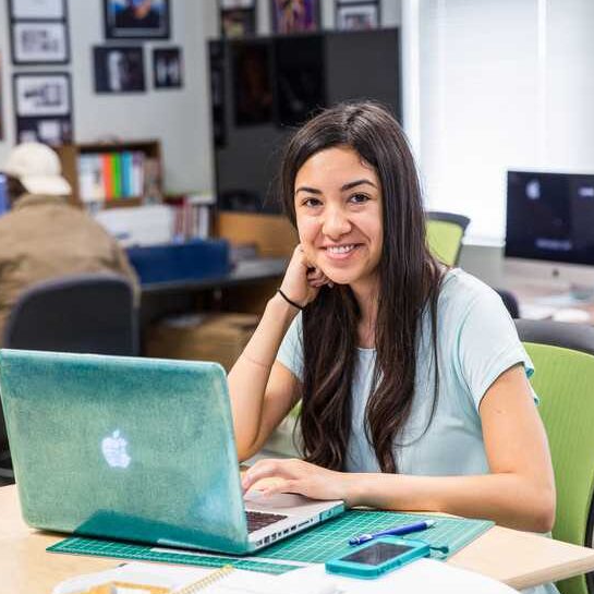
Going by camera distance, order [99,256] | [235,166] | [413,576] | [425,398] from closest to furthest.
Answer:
[413,576]
[425,398]
[99,256]
[235,166]

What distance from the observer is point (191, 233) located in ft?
20.6

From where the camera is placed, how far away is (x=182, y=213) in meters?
6.27

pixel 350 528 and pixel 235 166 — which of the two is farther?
pixel 235 166

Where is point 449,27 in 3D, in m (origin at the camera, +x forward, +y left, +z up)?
(5.66, -0.65, 1.14)

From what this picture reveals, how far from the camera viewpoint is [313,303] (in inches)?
84.1

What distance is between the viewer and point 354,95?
524 cm

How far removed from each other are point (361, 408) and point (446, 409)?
15 cm

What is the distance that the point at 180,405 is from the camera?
1558 mm

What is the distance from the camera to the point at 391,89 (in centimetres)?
516

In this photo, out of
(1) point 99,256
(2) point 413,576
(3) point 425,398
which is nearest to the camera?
(2) point 413,576

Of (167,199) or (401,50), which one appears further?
(167,199)

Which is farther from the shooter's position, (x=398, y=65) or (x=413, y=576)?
(x=398, y=65)

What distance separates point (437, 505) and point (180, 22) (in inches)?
201

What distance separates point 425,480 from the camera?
178 centimetres

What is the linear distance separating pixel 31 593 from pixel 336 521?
40 centimetres

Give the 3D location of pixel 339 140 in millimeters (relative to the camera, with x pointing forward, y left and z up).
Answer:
(1960, -62, 231)

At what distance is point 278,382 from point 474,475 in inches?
17.2

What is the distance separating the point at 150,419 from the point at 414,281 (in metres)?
0.55

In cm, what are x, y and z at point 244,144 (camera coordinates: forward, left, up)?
(576, 23, 66)

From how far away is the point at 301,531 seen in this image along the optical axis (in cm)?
167

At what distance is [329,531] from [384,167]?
561 millimetres

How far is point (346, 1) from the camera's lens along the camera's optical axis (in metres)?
5.97
